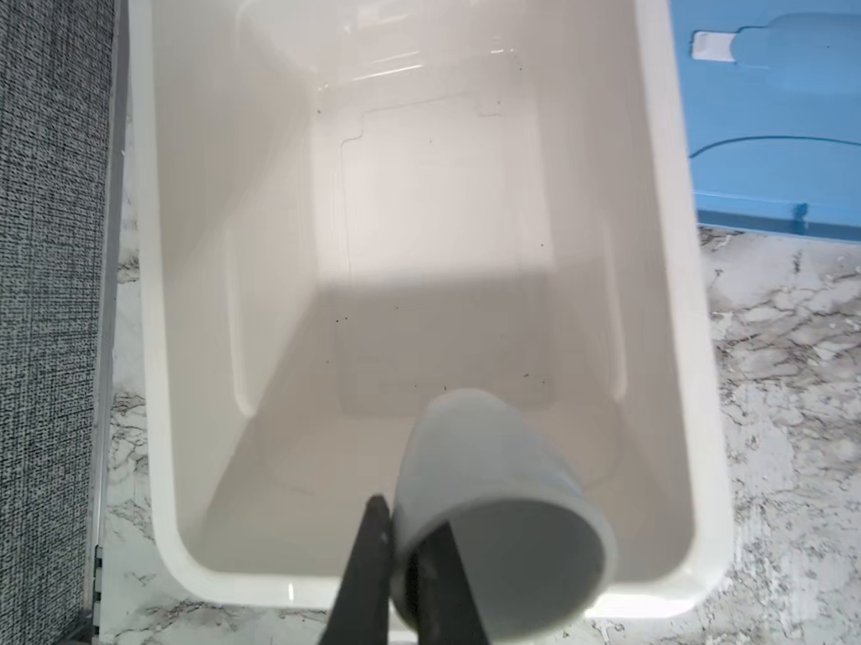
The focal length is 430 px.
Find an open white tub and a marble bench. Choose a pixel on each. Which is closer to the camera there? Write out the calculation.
Open white tub: at (190, 253), depth ≈ 22.3 cm
Marble bench: at (842, 388), depth ≈ 29.2 cm
Comparison: 22.3 < 29.2
Closer to the camera: open white tub
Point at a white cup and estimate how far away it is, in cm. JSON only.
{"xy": [489, 481], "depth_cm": 8.3}
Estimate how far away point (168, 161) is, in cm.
21.4
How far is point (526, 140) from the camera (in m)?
0.337
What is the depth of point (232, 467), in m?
0.233
